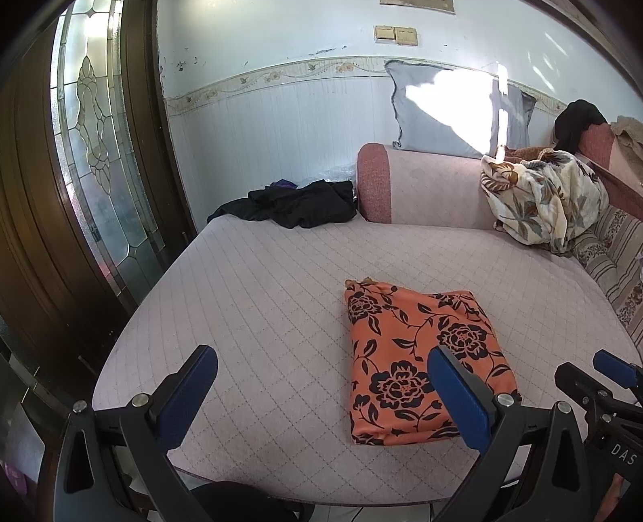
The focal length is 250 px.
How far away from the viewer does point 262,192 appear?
31.38 inches

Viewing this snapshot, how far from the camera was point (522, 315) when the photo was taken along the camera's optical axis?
0.382m

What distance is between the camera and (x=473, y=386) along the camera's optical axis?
0.227 feet

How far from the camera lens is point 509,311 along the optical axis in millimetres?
396

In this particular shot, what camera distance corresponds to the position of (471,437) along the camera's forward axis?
0.058 meters

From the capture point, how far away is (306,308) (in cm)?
46.1

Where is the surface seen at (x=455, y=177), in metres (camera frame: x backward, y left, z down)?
(-0.687, -0.430, -0.276)

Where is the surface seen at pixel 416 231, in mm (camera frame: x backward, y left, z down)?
(-686, -276, -87)

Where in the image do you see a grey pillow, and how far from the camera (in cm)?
(455, 110), 67.2 cm

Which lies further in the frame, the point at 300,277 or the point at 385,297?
the point at 300,277

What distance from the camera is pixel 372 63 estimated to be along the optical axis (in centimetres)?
71.5

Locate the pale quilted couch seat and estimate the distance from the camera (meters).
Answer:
(260, 305), 0.476 meters

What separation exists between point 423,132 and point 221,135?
0.850 meters

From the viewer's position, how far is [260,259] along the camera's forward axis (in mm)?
615

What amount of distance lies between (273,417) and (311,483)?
10.8 centimetres

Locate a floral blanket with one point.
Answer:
[543,204]

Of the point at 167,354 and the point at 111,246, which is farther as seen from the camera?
the point at 111,246

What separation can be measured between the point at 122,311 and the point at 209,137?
84.3 cm

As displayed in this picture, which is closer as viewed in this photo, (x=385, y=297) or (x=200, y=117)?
(x=385, y=297)

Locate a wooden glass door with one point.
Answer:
[90, 158]

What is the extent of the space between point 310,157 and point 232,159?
37.5 cm
